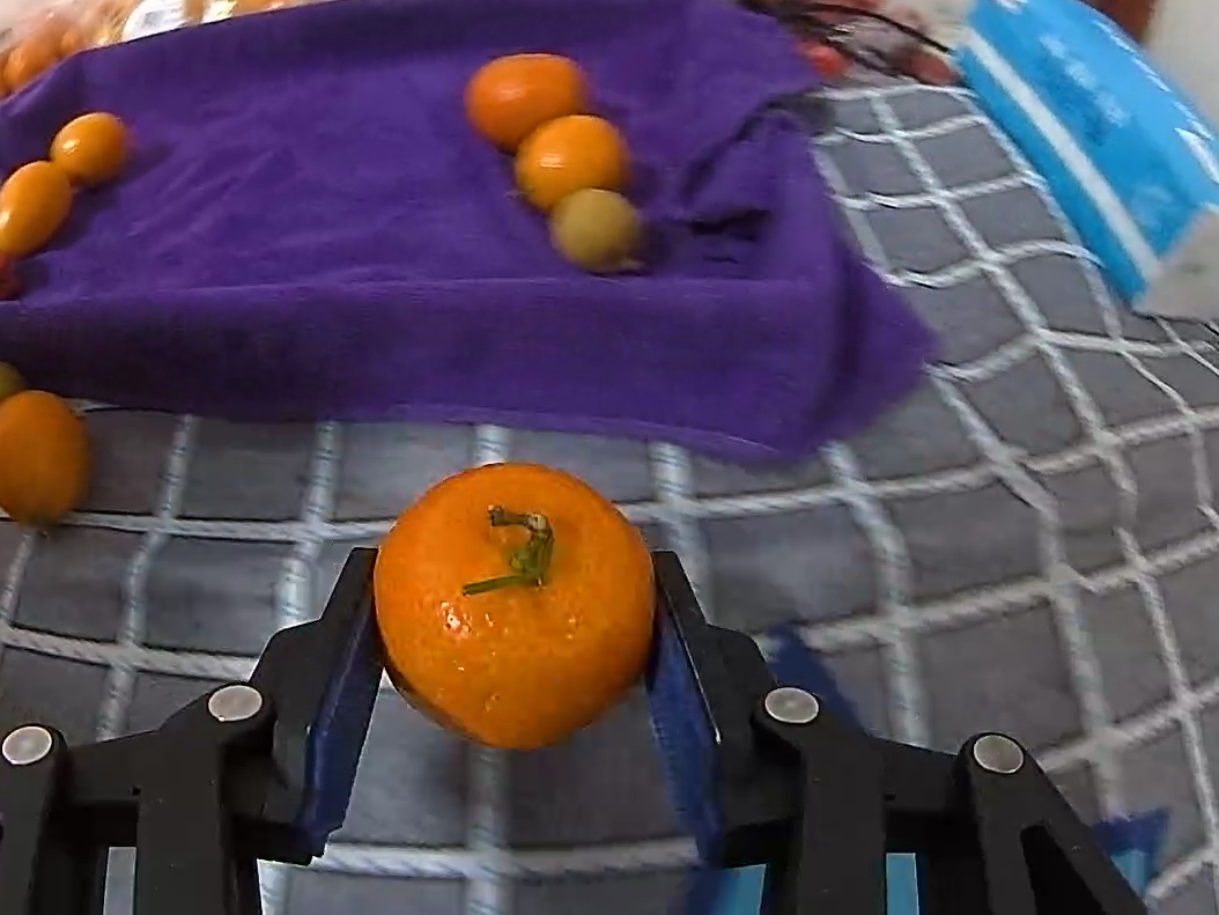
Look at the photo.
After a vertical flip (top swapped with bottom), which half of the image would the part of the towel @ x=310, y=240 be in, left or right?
Left.

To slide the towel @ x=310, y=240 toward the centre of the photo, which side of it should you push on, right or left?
Left.

